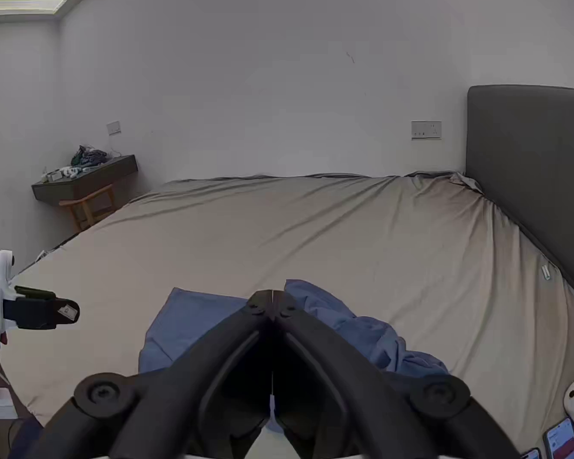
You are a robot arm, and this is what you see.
farther one between the spot at pixel (226, 110) and the spot at pixel (453, 185) = spot at pixel (226, 110)
true distance the spot at pixel (417, 133) to the spot at pixel (226, 110) (inches) = 43.4
the spot at pixel (140, 157) distance to camera (inches) = 62.5
camera range to the spot at pixel (225, 281) (inches) = 25.8
viewer distance to the spot at pixel (376, 79) (inches) = 40.8
the spot at pixel (453, 185)–the spot at pixel (140, 157) distance (inches) = 81.8
